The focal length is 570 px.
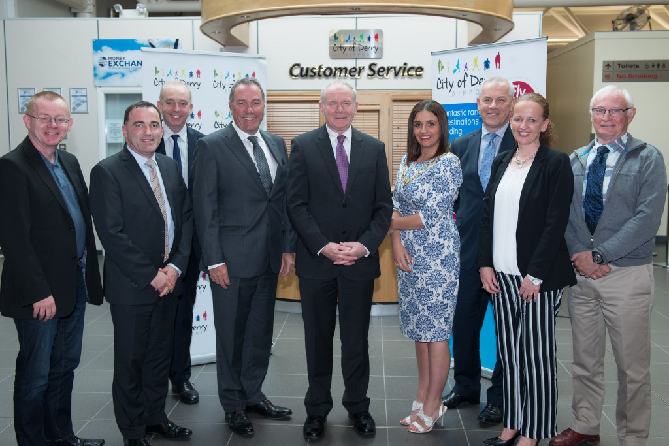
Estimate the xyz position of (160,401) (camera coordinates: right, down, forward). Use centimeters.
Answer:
(-94, 97, 311)

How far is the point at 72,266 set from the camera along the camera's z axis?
2.70 m

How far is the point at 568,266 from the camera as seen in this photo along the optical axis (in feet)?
9.02

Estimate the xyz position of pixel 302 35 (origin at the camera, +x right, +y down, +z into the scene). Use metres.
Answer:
(-0.38, -2.24, 6.86)

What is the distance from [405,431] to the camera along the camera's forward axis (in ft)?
10.7

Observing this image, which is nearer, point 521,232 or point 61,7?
point 521,232

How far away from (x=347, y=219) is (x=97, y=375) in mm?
2363

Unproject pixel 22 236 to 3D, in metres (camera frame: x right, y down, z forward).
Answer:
(-1.36, 0.06, 2.51)

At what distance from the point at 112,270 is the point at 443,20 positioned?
5302 mm

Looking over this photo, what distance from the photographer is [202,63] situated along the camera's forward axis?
4.38m

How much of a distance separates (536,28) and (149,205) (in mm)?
5549

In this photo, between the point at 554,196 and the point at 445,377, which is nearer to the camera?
the point at 554,196

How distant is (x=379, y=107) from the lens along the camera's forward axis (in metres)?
7.00

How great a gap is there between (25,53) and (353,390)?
7.77 metres

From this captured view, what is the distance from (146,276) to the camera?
279cm

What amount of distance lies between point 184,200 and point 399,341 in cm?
262

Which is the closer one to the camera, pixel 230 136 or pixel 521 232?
pixel 521 232

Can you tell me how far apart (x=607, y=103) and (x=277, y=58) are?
4786 mm

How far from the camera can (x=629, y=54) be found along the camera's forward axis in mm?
9836

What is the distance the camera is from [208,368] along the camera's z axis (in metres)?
4.30

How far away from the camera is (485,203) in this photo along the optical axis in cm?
300

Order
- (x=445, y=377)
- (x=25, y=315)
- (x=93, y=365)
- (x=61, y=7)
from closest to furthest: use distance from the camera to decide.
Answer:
(x=25, y=315) → (x=445, y=377) → (x=93, y=365) → (x=61, y=7)

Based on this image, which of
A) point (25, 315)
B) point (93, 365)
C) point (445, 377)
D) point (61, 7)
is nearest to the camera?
point (25, 315)
